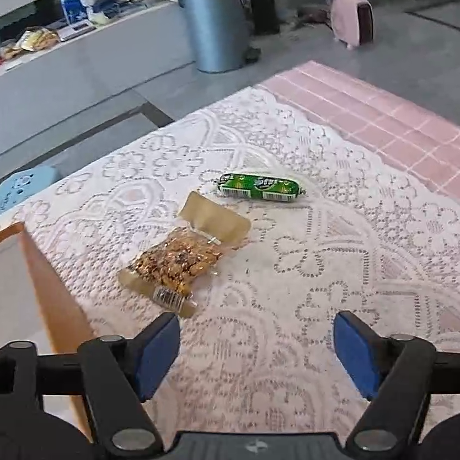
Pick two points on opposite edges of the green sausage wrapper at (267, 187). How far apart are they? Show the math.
True size ≈ 9.0 cm
Edges: (214, 182), (303, 191)
Apparent size = sqrt((303 - 214)^2 + (191 - 182)^2) = 89 px
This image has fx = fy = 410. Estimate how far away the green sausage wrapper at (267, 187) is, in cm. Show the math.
Distance from the camera = focal length * true size / apparent size = 410 * 9.0 / 89 = 41.5 cm
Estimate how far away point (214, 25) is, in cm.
148.6
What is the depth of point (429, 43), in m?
1.682
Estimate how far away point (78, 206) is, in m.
0.445
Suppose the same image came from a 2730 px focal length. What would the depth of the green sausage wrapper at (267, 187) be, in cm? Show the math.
Distance from the camera = focal length * true size / apparent size = 2730 * 9.0 / 89 = 276.1 cm
